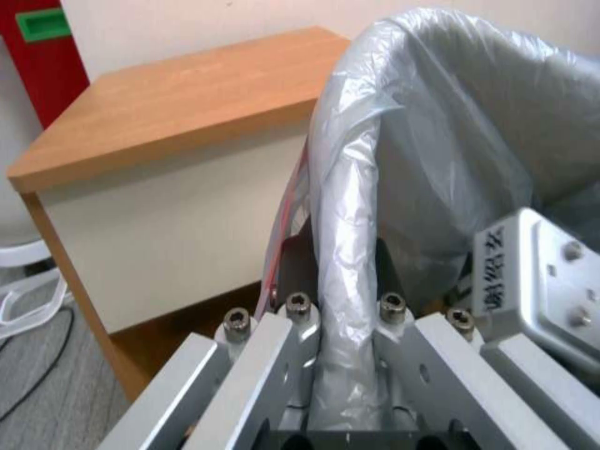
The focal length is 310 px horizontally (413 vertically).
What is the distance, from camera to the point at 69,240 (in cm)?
29.3

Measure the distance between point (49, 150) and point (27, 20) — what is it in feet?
1.659

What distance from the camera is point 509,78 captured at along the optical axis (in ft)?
0.367

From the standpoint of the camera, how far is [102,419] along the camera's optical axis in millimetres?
597

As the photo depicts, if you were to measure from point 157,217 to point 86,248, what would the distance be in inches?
2.86

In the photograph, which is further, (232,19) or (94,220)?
(232,19)

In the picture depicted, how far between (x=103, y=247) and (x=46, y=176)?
0.232 ft

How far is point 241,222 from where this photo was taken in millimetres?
340

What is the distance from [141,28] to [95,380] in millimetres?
553

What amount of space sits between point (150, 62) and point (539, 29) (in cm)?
92.3

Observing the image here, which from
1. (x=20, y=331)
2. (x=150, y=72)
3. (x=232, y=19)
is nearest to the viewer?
(x=150, y=72)

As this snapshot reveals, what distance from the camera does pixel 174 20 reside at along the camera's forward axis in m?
0.543

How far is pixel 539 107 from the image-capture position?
0.119 meters

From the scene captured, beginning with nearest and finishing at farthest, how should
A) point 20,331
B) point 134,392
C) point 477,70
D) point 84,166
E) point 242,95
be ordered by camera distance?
point 477,70 → point 84,166 → point 242,95 → point 134,392 → point 20,331

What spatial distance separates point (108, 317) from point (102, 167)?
14.8 centimetres

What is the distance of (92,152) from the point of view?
0.269 m

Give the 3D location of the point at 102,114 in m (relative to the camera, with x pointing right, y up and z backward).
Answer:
(-0.226, 0.094, -0.347)

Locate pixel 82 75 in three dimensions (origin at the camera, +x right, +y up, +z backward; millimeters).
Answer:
(-473, 244, -659)

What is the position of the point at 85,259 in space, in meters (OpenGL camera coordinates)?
(-0.217, -0.027, -0.307)

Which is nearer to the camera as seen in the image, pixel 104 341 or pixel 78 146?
pixel 78 146

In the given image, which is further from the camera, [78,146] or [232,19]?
[232,19]

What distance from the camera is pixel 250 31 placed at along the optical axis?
585 mm

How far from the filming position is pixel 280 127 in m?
0.301
